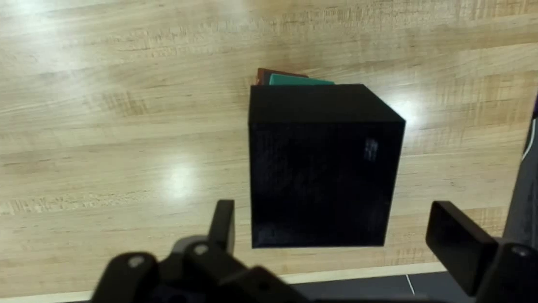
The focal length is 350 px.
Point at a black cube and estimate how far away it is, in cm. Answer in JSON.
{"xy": [318, 184], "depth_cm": 15.3}
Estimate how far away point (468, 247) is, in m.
0.13
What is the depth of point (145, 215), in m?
0.42
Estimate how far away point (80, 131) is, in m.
0.38
